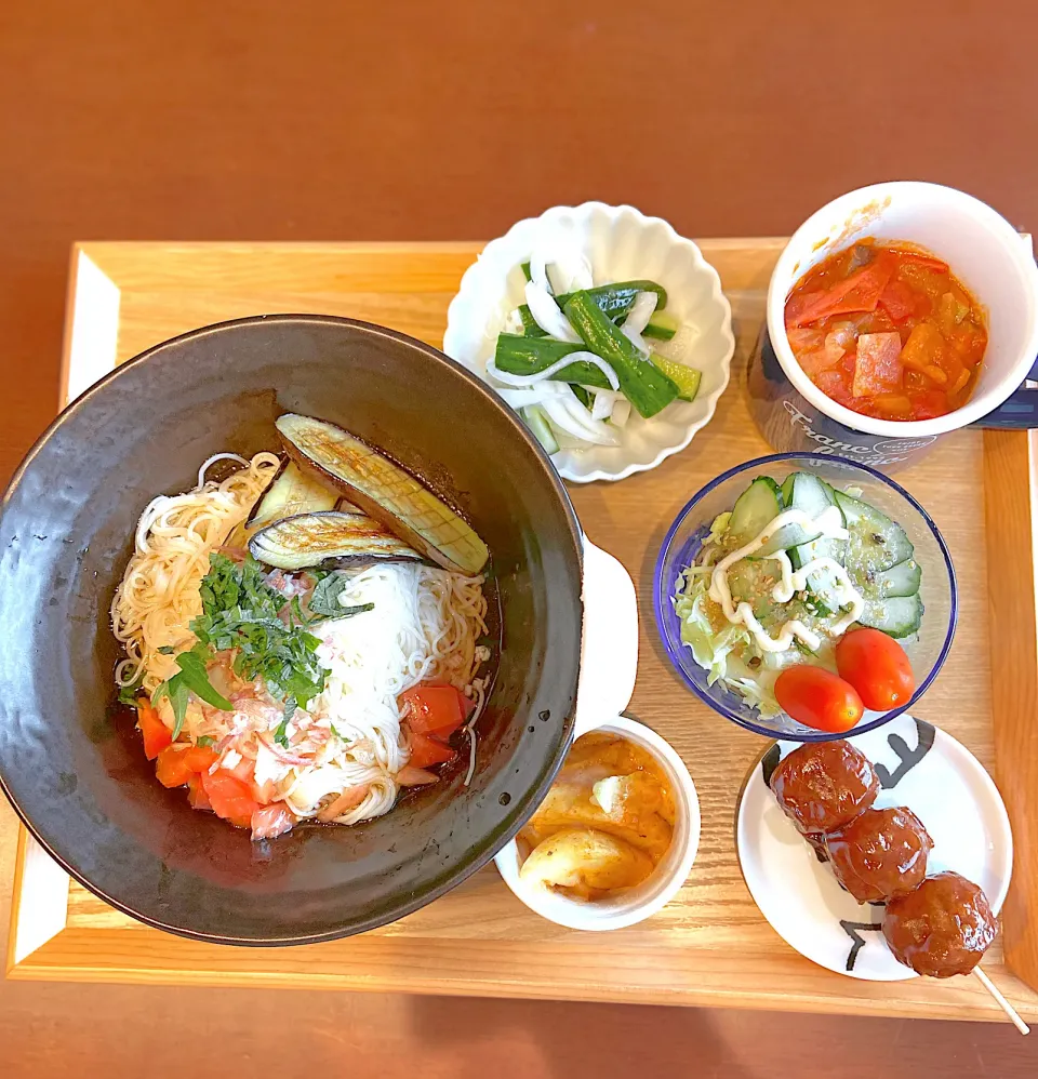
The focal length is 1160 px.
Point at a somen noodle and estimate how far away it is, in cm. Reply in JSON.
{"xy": [257, 674], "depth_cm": 37.2}
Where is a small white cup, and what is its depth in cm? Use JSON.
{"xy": [656, 880], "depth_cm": 40.2}
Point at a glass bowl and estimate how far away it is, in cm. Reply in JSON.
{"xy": [837, 477], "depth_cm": 41.6}
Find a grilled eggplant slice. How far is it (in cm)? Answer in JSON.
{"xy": [383, 492], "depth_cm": 38.6}
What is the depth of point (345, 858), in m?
0.359
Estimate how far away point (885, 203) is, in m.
0.388
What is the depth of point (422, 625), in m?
0.401
